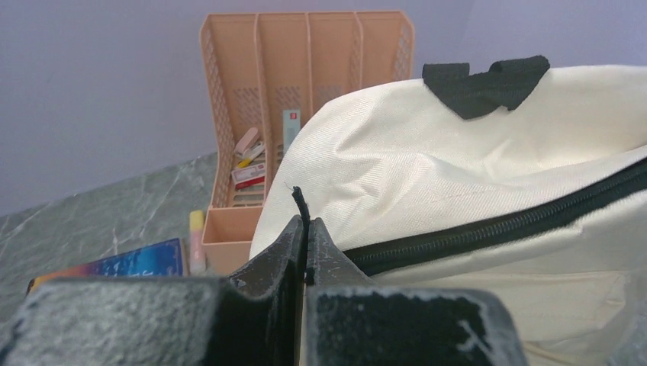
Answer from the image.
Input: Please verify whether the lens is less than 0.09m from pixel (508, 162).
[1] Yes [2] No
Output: 2
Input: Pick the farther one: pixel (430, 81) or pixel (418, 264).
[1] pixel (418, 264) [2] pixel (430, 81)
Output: 2
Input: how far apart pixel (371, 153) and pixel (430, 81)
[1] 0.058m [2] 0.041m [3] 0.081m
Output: 1
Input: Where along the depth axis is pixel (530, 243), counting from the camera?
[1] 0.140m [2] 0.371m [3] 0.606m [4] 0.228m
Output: 1
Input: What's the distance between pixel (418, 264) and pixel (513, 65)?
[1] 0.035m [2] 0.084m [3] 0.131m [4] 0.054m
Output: 3
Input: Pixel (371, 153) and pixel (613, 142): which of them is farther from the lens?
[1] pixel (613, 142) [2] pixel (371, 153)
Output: 1
